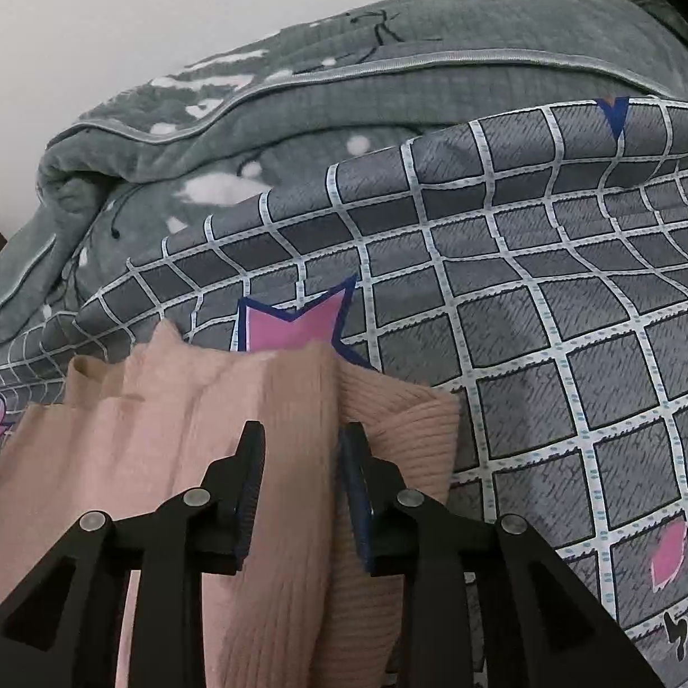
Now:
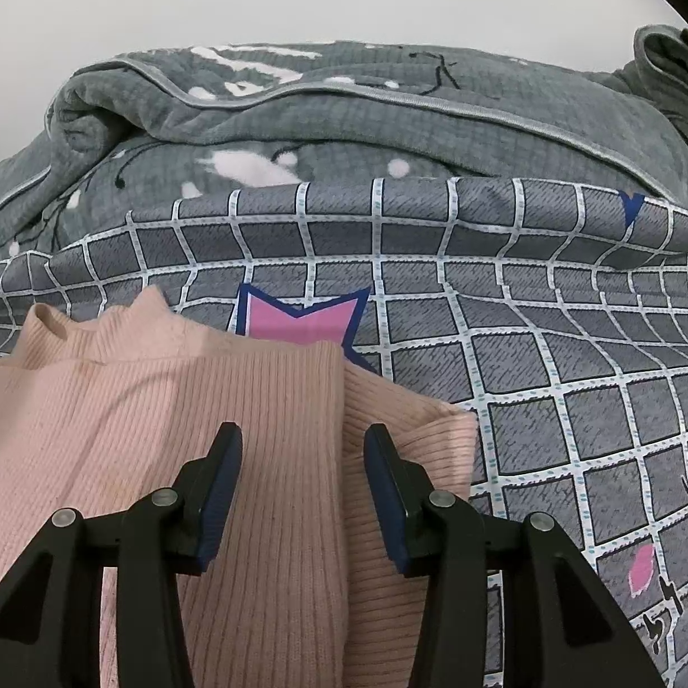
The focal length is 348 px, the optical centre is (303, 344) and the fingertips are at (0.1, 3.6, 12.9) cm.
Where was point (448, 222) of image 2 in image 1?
[412, 190]
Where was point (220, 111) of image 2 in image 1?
[182, 141]
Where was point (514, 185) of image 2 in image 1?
[472, 130]
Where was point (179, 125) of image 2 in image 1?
[150, 166]
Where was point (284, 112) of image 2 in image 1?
[235, 125]
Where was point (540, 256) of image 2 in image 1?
[532, 195]
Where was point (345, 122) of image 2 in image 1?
[292, 117]
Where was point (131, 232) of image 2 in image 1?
[136, 276]
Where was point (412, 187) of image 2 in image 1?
[365, 165]
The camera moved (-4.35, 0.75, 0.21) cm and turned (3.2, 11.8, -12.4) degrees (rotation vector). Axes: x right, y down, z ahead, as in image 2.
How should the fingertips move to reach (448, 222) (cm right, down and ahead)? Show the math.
Match in image 1: (412, 190)
Lens distortion: significant, but it mostly cancels in the depth
Without the rotation = (412, 190) rotated by (-3.2, -11.8, 12.4) degrees = (362, 237)
Parallax in x = 362 - 448 = -86 px
Pixels from centre = 362 - 303 = 59 px
Depth = (focal length * move right - pixels from centre * move ahead) / parallax = (348 * (-4.35) - 59 * 0.21) / (-86) = (-1513.8 - 12.39) / (-86) = -1526.19 / (-86) = 17.7 cm
Right of the camera ≈ 8.3 cm
Down from the camera ≈ -7.0 cm
From the fingertips = (right, down, depth) - fingertips = (8.3, -7.0, 17.7) - (0.1, 3.6, 12.9) = (8.2, -10.6, 4.8) cm
Would closing now pinch that exact spot? no
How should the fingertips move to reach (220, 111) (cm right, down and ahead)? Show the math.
Match in image 1: (182, 141)
Lens distortion: significant, but it mostly cancels in the depth
Without the rotation = (182, 141) rotated by (-3.2, -11.8, 12.4) degrees = (150, 121)
Parallax in x = 150 - 220 = -70 px
Pixels from centre = 150 - 303 = -153 px
Depth = (focal length * move right - pixels from centre * move ahead) / parallax = (348 * (-4.35) - (-153) * 0.21) / (-70) = (-1513.8 - (-32.13)) / (-70) = -1481.67 / (-70) = 21.2 cm
Right of the camera ≈ -6.1 cm
Down from the camera ≈ -17.4 cm
From the fingertips = (right, down, depth) - fingertips = (-6.1, -17.4, 21.2) - (0.1, 3.6, 12.9) = (-6.2, -21.0, 8.3) cm
Would closing now pinch that exact spot? no
